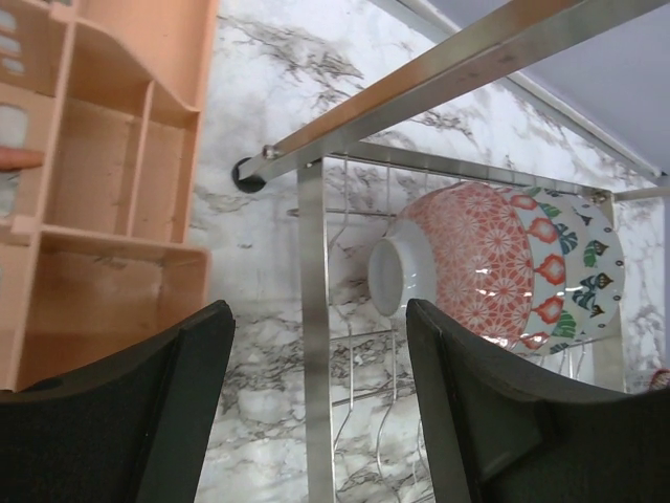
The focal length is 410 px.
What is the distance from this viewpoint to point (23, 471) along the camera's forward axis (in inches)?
2.12

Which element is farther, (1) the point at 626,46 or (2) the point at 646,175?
(2) the point at 646,175

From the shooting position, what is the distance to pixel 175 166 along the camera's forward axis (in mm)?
247

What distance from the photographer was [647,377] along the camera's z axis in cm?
51.5

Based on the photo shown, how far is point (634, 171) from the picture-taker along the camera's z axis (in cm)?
65.2

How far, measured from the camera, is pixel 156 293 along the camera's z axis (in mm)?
243

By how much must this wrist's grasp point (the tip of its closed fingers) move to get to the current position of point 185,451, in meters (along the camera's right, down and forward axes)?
(-0.031, 0.030, -0.048)

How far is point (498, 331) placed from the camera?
0.217 m

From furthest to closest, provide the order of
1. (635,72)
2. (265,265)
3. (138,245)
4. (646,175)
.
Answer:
1. (646,175)
2. (635,72)
3. (265,265)
4. (138,245)

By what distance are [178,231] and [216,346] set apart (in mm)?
123

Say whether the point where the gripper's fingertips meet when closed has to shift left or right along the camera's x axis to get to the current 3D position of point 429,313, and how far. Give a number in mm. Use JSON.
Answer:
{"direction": "right", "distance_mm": 35}

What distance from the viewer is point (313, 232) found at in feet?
0.762

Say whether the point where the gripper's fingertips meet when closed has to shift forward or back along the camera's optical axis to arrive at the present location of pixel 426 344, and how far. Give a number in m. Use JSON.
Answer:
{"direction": "back", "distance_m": 0.031}

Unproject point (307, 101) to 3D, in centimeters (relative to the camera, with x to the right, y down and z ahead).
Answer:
(-2.4, -11.8, 31.1)

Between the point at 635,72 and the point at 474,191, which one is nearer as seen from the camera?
the point at 474,191

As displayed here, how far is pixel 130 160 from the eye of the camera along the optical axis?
226mm

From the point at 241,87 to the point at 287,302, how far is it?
15.2 cm

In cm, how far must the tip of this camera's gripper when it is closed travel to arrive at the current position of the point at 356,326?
18.2

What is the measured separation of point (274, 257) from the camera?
289mm

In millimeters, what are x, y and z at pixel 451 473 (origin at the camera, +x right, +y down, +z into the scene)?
(26, 50, 94)

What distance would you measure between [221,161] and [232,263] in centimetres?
6.8

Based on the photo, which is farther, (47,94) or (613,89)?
(613,89)

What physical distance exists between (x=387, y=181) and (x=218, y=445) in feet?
0.774

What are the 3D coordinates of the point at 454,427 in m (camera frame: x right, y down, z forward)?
(0.026, 0.038, 0.091)

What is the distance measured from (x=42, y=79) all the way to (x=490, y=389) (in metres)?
0.238

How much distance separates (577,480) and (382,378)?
0.967ft

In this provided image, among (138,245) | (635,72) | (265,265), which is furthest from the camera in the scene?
(635,72)
